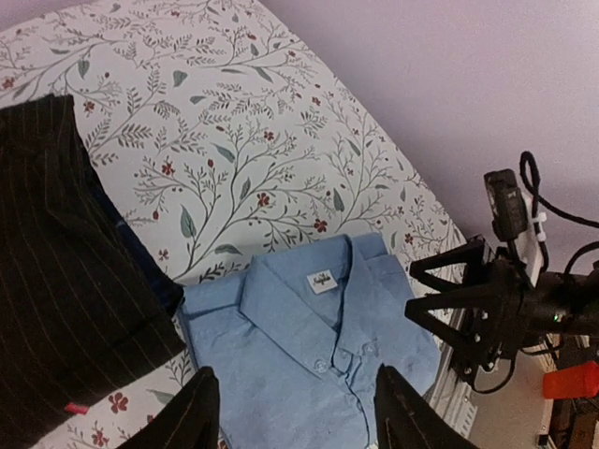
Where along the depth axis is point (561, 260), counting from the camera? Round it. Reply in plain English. 22 in.
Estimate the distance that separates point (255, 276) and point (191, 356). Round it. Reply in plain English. ~3 in
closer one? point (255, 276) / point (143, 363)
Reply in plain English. Point (143, 363), it seems.
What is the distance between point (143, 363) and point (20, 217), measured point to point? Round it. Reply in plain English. Close to 4 in.
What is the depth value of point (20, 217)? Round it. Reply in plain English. 5 in or so.
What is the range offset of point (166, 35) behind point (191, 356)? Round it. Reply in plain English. Around 5 in deeper.
